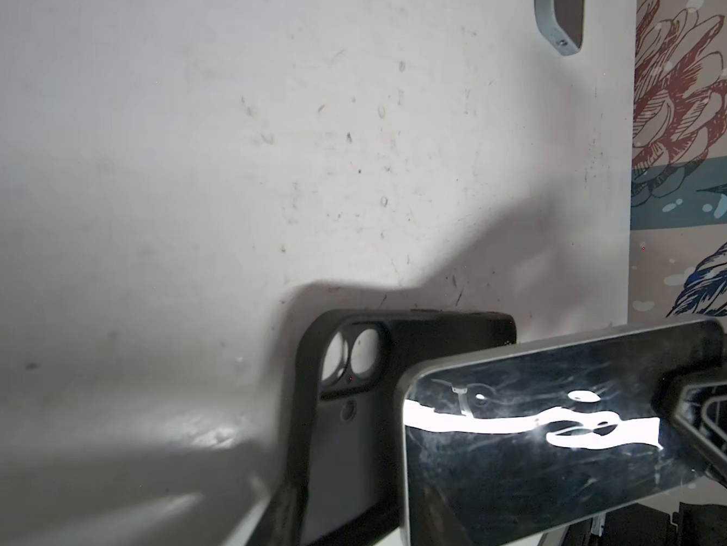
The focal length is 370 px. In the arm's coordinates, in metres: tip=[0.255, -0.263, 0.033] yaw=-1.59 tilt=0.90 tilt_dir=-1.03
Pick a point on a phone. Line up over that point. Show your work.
Phone: pixel (530, 443)
Where the gripper would land: (305, 479)
Error right in the image ≈ 0.072 m
Error up in the image ≈ -0.003 m
Image right, in the arm's axes = (cos(yaw), sin(yaw)) = (cos(-1.59), sin(-1.59)) = (-0.019, -1.000)
Image up, in the arm's axes = (-sin(yaw), cos(yaw)) = (1.000, -0.019)
Move = error right × image right + error up × image up = 0.072 × (-0.019, -1.000) + (-0.003) × (1.000, -0.019) = (-0.004, -0.072) m
Goal = tip + move = (0.255, -0.263) + (-0.004, -0.072) = (0.251, -0.335) m
Length of the move = √((-0.004)² + (-0.072)²) = 0.072 m
Lined up already (within 0.02 m)? 0.072 ≥ 0.02, so no
